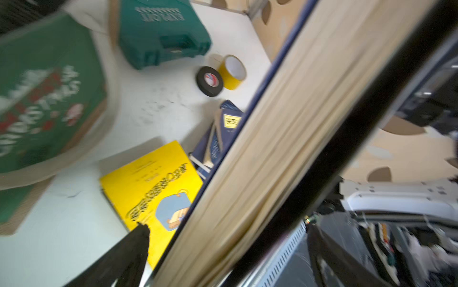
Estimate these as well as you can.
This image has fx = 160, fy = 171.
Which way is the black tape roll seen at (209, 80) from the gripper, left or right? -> left
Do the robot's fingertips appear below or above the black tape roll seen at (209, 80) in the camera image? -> below
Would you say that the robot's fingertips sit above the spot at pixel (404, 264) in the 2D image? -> yes
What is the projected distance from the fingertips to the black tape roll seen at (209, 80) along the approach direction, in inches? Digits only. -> 17.1
